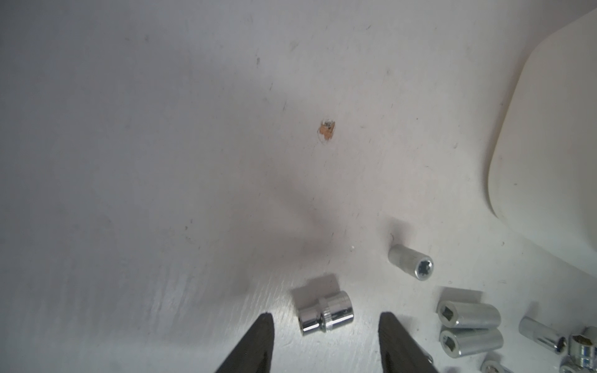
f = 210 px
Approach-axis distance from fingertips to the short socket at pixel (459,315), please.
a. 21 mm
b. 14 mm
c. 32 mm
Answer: c
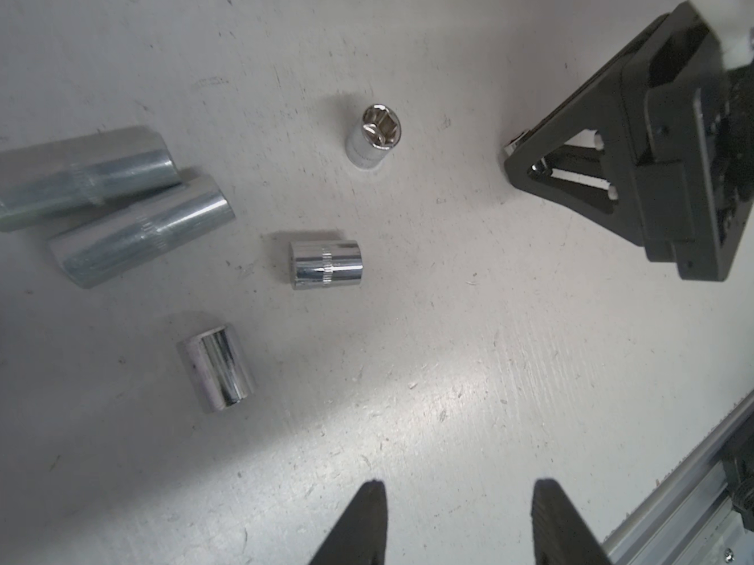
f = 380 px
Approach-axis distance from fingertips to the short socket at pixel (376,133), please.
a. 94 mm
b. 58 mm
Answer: a
